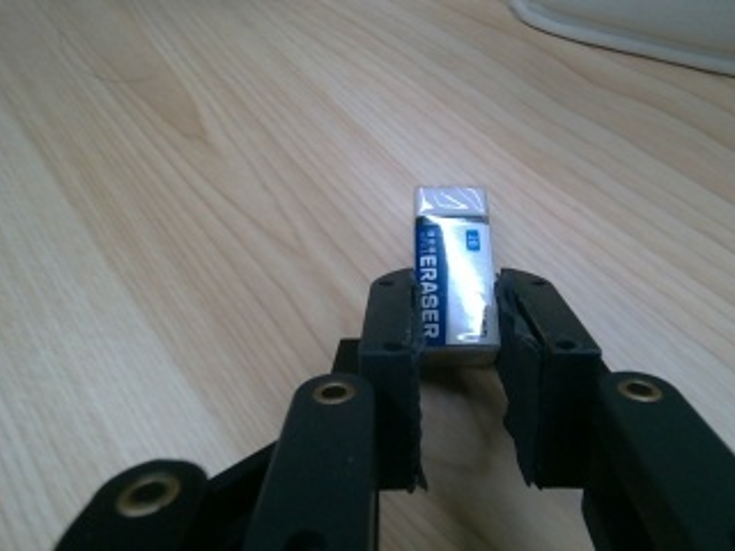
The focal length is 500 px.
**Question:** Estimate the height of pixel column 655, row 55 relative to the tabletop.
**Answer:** 0.0 centimetres

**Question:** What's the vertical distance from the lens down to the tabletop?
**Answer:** 10.5 centimetres

